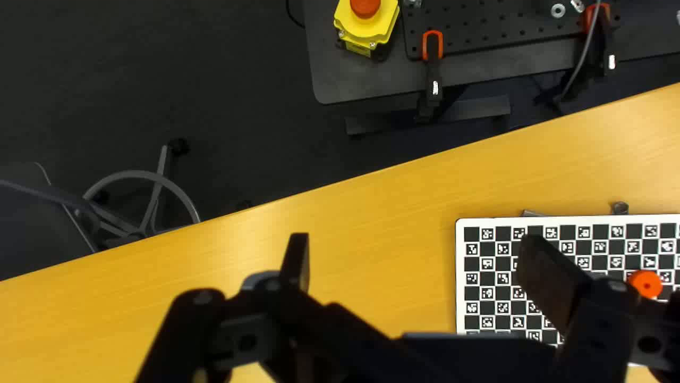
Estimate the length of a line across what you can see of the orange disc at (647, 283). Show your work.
Actual size ≈ 4.0 cm
Edge pixels: (636, 271), (659, 295)
Apparent size = sqrt((659 - 636)^2 + (295 - 271)^2) = 33 px
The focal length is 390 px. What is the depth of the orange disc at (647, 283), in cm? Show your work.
Depth = focal length * actual size / apparent size = 390 * 4.0 / 33 = 47.3 cm
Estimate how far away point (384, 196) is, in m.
0.540
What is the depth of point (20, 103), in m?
1.802
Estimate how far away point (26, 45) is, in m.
1.790
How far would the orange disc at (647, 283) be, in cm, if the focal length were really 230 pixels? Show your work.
Depth = focal length * actual size / apparent size = 230 * 4.0 / 33 = 27.9 cm
